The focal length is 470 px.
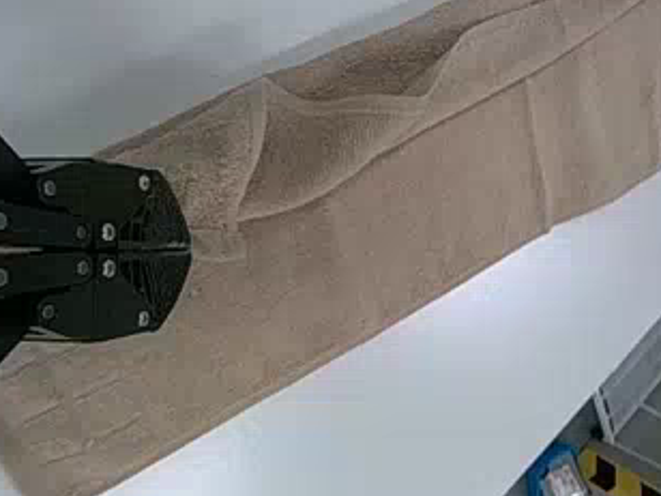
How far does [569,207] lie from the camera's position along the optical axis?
0.41 m

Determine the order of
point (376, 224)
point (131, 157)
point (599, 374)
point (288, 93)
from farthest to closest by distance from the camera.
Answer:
point (599, 374), point (376, 224), point (288, 93), point (131, 157)

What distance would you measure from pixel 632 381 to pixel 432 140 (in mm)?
2099

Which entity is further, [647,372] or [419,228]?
[647,372]

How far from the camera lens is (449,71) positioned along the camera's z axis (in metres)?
0.33

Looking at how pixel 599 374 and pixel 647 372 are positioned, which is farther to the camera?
pixel 647 372

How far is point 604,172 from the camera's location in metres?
0.42

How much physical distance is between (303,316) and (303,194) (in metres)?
0.08

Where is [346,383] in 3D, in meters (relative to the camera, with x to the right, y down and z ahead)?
(0.012, 0.099, 0.341)

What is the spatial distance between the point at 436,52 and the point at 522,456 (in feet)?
1.27

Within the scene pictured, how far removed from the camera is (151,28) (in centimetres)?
24.6

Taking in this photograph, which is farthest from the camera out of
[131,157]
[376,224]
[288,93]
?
[376,224]

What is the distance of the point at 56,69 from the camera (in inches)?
9.09

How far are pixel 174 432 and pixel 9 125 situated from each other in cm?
19.2

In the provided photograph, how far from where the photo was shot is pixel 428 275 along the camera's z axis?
13.96 inches

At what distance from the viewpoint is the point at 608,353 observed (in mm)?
493

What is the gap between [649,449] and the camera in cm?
187.3

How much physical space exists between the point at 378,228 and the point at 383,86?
0.10 metres

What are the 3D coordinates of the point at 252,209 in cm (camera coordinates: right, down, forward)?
(-4.6, -2.3, 27.8)

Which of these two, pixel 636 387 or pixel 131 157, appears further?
pixel 636 387

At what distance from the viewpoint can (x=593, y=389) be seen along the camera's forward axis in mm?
492

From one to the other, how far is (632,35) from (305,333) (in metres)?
0.40

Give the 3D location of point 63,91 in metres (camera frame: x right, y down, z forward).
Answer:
(-0.132, -0.078, 0.234)
